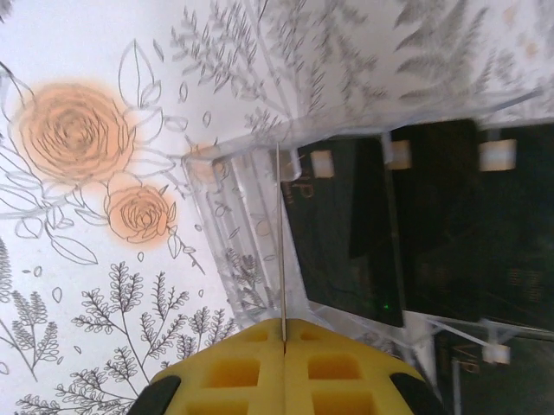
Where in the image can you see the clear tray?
[234, 251]

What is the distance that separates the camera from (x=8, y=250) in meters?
0.133

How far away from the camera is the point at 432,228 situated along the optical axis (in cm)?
12.4

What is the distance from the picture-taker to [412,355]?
164 mm

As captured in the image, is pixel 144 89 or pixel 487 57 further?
pixel 487 57

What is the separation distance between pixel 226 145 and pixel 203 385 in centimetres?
12.2

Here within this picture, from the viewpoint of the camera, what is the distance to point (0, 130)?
0.124m

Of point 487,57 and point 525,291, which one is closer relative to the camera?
point 525,291

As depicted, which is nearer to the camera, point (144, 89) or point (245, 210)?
point (144, 89)

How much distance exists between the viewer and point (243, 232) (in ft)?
0.594

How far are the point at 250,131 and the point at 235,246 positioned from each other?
0.199 feet

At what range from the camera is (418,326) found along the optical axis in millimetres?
154

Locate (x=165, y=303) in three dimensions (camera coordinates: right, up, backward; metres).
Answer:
(-0.057, -0.048, -0.169)

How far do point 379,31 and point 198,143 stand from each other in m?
0.124

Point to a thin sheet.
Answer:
(280, 233)

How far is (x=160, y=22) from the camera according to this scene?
5.54 inches

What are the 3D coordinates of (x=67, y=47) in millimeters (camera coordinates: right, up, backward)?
(-81, 61, -128)

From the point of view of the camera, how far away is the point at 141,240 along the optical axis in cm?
15.7

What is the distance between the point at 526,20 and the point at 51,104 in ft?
1.048
